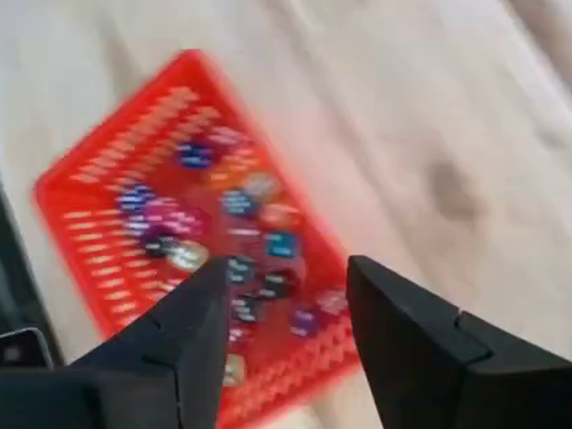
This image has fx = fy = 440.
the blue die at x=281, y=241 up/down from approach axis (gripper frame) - 4.5 centimeters down.
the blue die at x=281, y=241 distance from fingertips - 11.7 centimeters.
